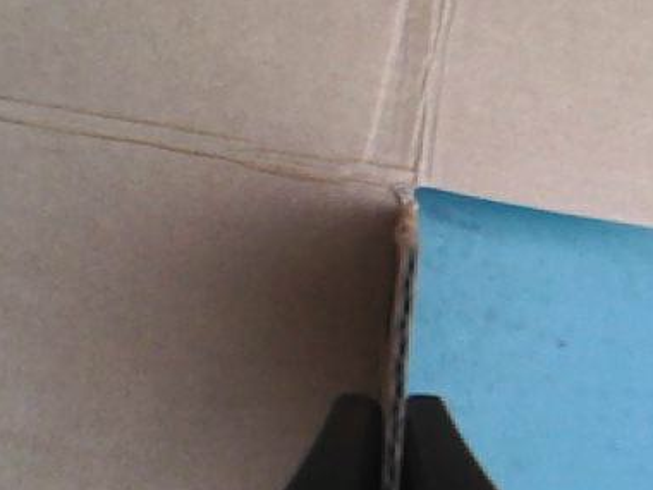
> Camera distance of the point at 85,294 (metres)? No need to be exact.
I'd say 0.20 m.
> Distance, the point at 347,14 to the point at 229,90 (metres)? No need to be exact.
Approximately 0.04 m.
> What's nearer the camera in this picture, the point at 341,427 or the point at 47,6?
That would be the point at 341,427.
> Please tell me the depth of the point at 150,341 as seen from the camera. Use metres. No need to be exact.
0.21 m.
